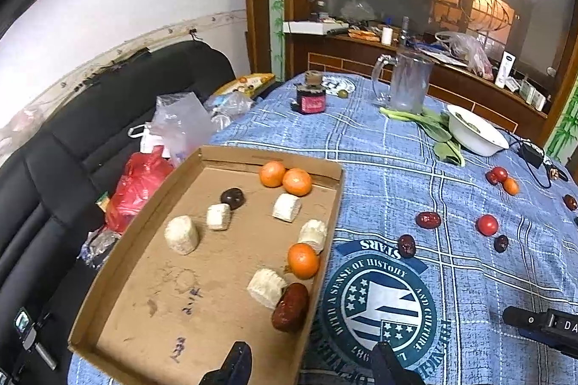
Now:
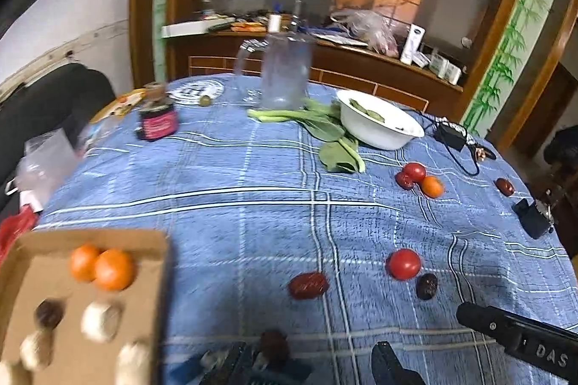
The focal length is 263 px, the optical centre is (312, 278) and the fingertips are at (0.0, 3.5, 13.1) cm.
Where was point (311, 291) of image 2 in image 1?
[430, 222]
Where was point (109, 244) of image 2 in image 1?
[295, 166]
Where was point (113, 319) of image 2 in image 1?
[296, 209]
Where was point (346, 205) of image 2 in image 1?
[453, 180]
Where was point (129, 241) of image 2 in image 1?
[312, 167]
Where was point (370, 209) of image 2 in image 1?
[468, 186]
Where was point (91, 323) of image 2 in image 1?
[283, 206]
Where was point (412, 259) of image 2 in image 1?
[492, 221]
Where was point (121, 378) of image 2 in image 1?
[306, 237]
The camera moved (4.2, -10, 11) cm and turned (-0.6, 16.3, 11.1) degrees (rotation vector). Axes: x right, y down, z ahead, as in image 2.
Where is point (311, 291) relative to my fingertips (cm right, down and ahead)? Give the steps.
Match in image 1: (430, 222)
Lens distortion: too large to triangulate
Depth by eye ≈ 20.7 cm
Right of the camera = (x − centre x) × depth / focal length = (311 − 312) × 20.7 / 263 = -0.1 cm
Down from the camera = (y − centre y) × depth / focal length = (291 − 278) × 20.7 / 263 = 1.0 cm
Offset = (right, down, depth) − fingertips = (-0.1, 1.0, 20.7) − (0.0, 3.5, 13.1) = (-0.1, -2.5, 7.6) cm
If I closed now, would that point be between the fingertips? no
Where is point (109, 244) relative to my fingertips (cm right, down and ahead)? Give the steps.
Match in image 1: (295, 166)
Lens distortion: too large to triangulate
Depth by eye ≈ 17.6 cm
Right of the camera ≈ -17.6 cm
Down from the camera ≈ -2.9 cm
Offset = (right, down, depth) − fingertips = (-17.6, -2.9, 17.6) − (0.0, 3.5, 13.1) = (-17.6, -6.4, 4.5) cm
If I closed now, would that point be between the fingertips? no
